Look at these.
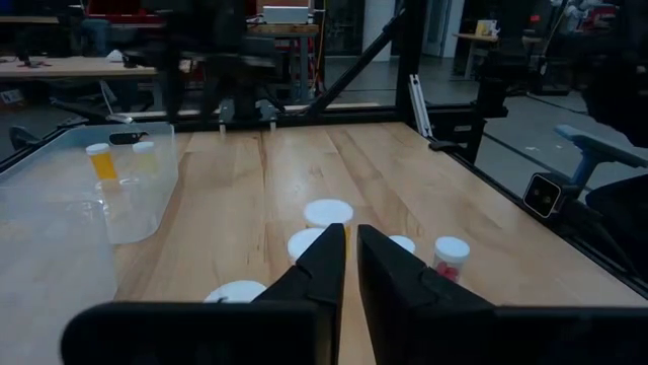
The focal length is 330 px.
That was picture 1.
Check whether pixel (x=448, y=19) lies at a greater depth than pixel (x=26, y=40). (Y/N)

Y

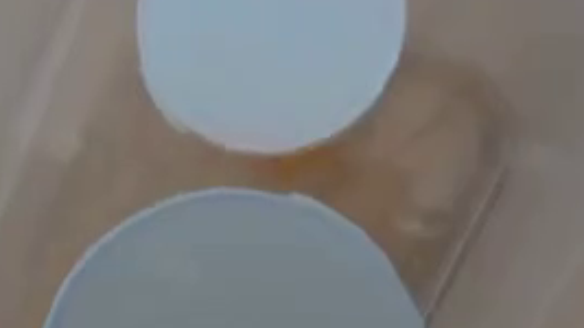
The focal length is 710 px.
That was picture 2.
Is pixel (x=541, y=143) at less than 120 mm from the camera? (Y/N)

N

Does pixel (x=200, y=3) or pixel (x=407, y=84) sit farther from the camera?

pixel (x=407, y=84)

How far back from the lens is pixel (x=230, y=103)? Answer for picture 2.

119 mm

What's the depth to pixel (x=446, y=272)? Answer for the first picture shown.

269 mm

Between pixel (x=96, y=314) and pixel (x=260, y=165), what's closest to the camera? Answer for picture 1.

pixel (x=96, y=314)

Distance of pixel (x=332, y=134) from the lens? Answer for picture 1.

678 mm

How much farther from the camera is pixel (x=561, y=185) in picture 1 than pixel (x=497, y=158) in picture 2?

191 mm

